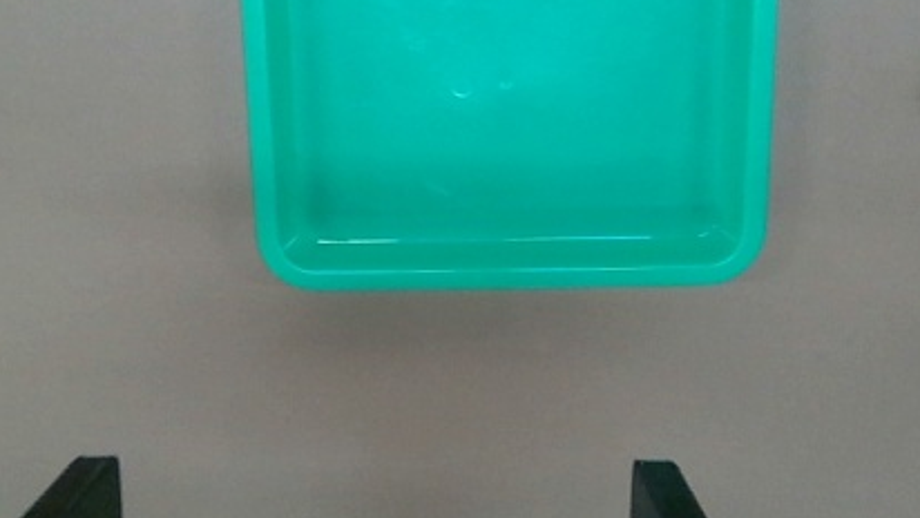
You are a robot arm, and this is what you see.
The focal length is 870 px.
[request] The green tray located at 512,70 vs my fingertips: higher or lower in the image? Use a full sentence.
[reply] The green tray located at 512,70 is higher in the image.
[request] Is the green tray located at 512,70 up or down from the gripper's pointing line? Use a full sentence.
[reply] To aim directly at the green tray located at 512,70, the end effector must shift, in its own frame, up.
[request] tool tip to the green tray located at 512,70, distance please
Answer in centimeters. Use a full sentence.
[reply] The gap from the gripper tips to the green tray located at 512,70 is around 43.4 centimeters.
